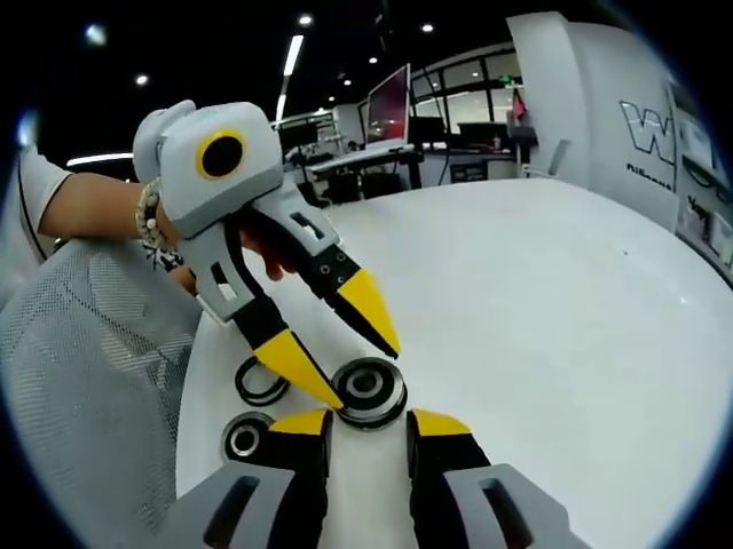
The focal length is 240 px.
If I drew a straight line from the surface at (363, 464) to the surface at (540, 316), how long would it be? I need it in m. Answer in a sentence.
I'd say 0.170 m.

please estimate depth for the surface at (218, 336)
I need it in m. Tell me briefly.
About 0.209 m from the camera.

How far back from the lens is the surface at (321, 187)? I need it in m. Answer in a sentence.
I'd say 2.651 m.

